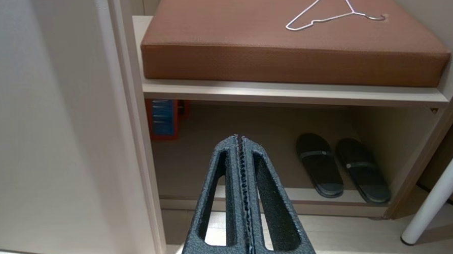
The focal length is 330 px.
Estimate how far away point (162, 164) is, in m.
1.105
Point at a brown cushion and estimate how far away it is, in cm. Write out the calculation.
Location: (285, 38)
Opposite edges: (146, 31), (439, 40)
Size in pixels = √((439 - 146)² + (40 - 31)²) = 293 px
Physical size ≈ 67.9 cm
Distance = focal length × physical size / size in pixels = 330 × 67.9 / 293 = 76.5 cm
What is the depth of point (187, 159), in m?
1.123
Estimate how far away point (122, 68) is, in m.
0.503
